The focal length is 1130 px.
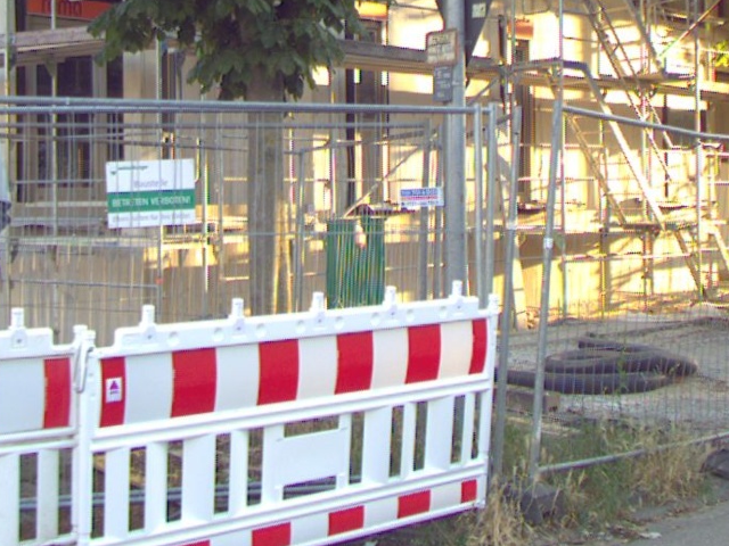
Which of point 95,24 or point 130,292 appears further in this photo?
point 130,292

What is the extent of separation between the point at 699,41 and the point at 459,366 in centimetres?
1125

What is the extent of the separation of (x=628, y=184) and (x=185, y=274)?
8.78 m

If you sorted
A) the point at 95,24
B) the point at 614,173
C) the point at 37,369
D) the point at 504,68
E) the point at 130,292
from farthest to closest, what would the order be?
the point at 614,173 → the point at 504,68 → the point at 130,292 → the point at 37,369 → the point at 95,24

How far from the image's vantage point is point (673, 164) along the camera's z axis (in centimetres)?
1945

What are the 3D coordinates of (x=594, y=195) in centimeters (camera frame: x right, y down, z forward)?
(348, -118, 1799)

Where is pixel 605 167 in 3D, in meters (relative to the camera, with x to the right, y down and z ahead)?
(3.25, -1.41, 15.92)

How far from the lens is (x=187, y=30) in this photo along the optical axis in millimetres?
7492

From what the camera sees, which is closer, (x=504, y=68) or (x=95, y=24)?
(x=95, y=24)

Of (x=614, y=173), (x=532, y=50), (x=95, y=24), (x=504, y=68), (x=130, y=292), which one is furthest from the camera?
(x=614, y=173)

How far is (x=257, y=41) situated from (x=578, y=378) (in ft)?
13.4

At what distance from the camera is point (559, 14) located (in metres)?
17.2

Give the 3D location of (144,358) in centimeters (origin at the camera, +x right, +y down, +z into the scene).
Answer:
(-242, 90, 1228)

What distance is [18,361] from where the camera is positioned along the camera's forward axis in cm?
1224

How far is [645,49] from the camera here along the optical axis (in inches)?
740

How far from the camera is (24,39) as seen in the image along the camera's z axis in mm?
11560

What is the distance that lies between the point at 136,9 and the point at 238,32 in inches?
34.3

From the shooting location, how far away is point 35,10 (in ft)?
43.8

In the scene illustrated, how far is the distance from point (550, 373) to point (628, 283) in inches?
365

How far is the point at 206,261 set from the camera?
1123cm

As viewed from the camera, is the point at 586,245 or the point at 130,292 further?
the point at 586,245

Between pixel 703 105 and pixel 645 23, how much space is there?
2.14m

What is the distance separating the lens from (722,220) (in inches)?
805
